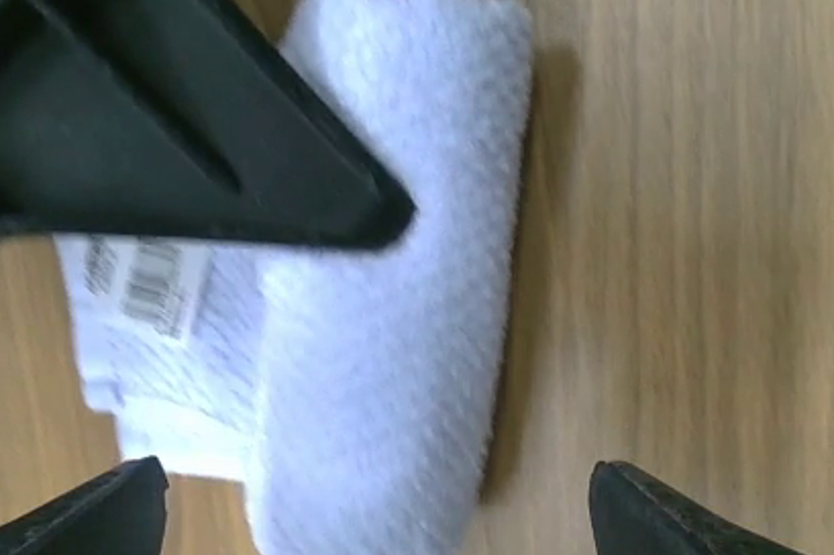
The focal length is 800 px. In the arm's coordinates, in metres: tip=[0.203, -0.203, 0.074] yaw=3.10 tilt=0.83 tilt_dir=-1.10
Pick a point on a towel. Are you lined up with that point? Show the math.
Towel: at (327, 380)
Going straight down, the gripper lands at: (454, 433)
Gap right in the picture ≈ -0.025 m
Gap up in the picture ≈ 0.013 m
Picture right, in the arm's axes = (cos(yaw), sin(yaw)) = (cos(3.10), sin(3.10)) = (-0.999, 0.042)
Picture up, in the arm's axes = (-sin(yaw), cos(yaw)) = (-0.042, -0.999)
Move = gap right × picture right + gap up × picture up = -0.025 × (-0.999, 0.042) + 0.013 × (-0.042, -0.999) = (0.024, -0.014) m
New position = tip + move = (0.203, -0.203) + (0.024, -0.014) = (0.227, -0.217) m
Distance to move = √(0.024² + (-0.014)²) = 0.028 m
Lined up (within 0.02 m)? 0.028 ≥ 0.02, so no
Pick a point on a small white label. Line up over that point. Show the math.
Small white label: at (145, 282)
Going straight down, the gripper lands at: (454, 433)
Gap right in the picture ≈ -0.094 m
Gap up in the picture ≈ 0.032 m
Picture right, in the arm's axes = (cos(yaw), sin(yaw)) = (cos(3.10), sin(3.10)) = (-0.999, 0.042)
Picture up, in the arm's axes = (-sin(yaw), cos(yaw)) = (-0.042, -0.999)
Move = gap right × picture right + gap up × picture up = -0.094 × (-0.999, 0.042) + 0.032 × (-0.042, -0.999) = (0.093, -0.036) m
New position = tip + move = (0.203, -0.203) + (0.093, -0.036) = (0.296, -0.239) m
Distance to move = √(0.093² + (-0.036)²) = 0.100 m
Lined up already (within 0.02 m)? 0.100 ≥ 0.02, so no
